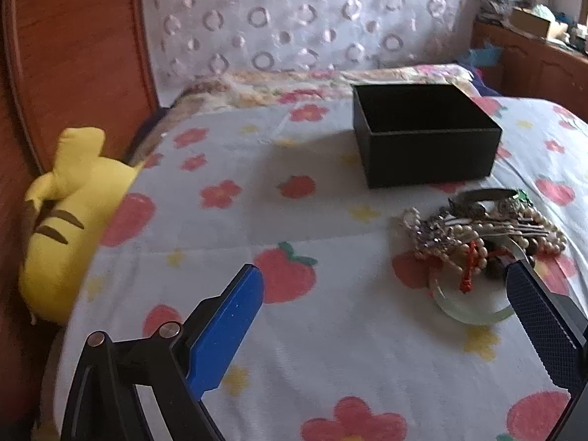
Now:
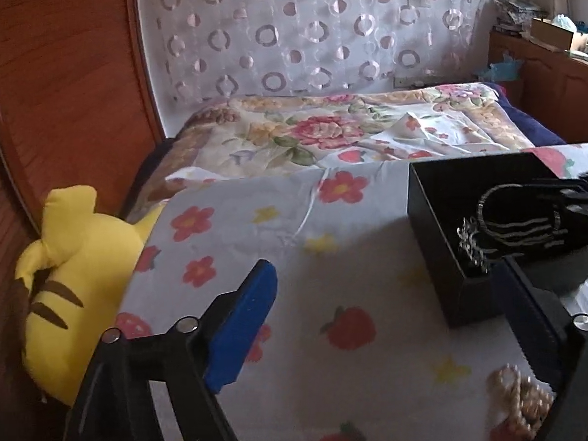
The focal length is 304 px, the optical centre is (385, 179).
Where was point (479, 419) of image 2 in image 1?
[384, 247]
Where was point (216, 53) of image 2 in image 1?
[210, 33]
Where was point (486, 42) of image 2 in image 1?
[469, 30]
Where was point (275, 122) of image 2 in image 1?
[262, 93]
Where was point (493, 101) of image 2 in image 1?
[466, 80]
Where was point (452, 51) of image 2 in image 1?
[435, 37]
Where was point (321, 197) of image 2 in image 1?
[291, 118]
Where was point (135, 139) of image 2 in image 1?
[134, 105]
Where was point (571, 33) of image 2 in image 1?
[548, 22]
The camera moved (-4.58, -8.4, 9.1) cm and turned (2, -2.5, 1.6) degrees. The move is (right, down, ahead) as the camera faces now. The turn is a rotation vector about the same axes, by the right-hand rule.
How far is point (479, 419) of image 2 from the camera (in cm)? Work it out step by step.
Match in image 1: (384, 247)
Lens distortion: too large to triangulate
Depth by eye ≈ 13.2 cm
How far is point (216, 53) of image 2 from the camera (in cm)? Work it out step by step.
Match in image 1: (210, 33)
Lens distortion: too large to triangulate
Depth by eye ≈ 164.0 cm
